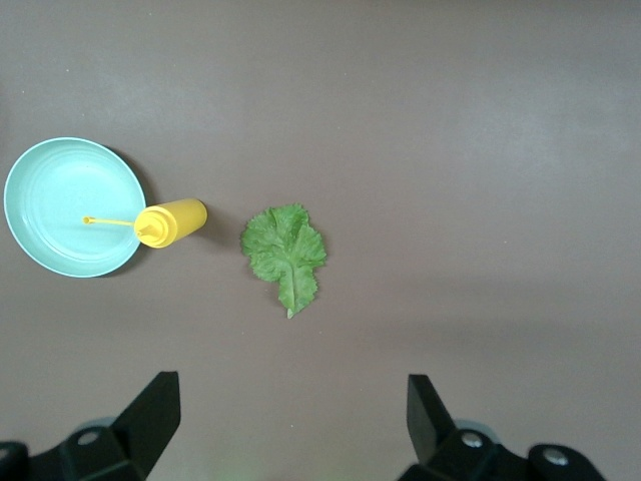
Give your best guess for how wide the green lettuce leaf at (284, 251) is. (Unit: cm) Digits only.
11.3

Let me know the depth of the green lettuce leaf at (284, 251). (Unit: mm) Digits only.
572

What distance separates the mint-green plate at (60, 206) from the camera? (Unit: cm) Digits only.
56.3

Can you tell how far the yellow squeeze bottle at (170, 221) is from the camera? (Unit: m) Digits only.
0.434

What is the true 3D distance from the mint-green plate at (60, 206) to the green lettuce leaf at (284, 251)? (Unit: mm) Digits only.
335

